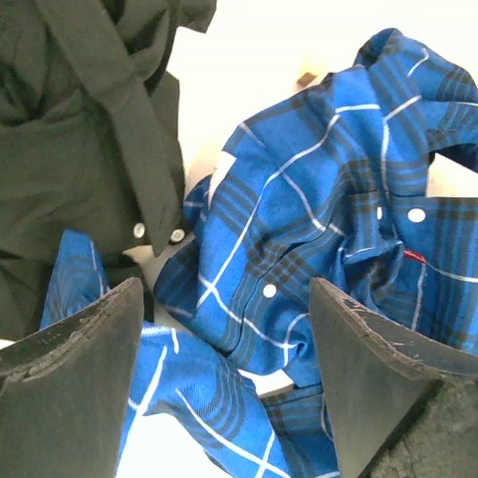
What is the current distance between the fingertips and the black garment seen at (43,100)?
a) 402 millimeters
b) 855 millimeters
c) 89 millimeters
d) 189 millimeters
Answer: d) 189 millimeters
